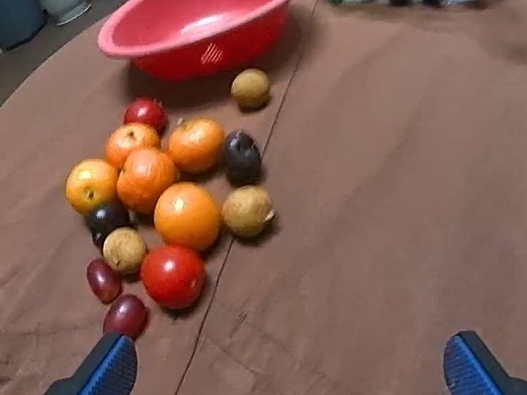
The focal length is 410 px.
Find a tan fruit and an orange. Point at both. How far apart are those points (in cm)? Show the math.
Tan fruit: pixel (247, 208), depth: about 21.4 cm
Orange: pixel (187, 215), depth: about 20.8 cm
Gap across the image: about 3.1 cm
Depth gap = 21.4 - 20.8 = 0.6 cm
Total distance = sqrt(gap across the image^2 + depth gap^2) = sqrt(3.1^2 + 0.6^2) = 3.2 cm
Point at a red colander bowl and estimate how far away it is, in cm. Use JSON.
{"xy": [217, 32], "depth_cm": 27.1}
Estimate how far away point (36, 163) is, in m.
0.33
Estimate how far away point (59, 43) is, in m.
1.81
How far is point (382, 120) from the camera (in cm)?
26.5
